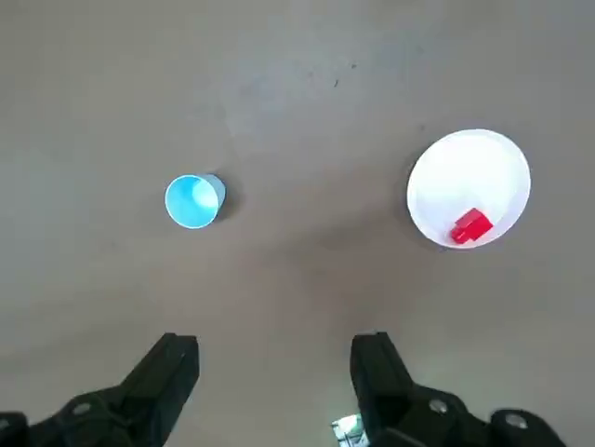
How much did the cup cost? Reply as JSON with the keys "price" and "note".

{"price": null, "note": "The photo doesn't show what the cup cost."}

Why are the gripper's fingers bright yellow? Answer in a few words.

They aren't yellow; they're black.

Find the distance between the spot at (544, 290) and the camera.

Roughly 605mm.

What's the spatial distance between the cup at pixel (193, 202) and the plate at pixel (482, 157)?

Roughly 448mm.

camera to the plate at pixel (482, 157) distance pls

Roughly 542mm.

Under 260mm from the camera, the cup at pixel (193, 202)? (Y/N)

N.

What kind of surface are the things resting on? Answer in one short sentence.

They are resting on a plain, smooth greyish surface.

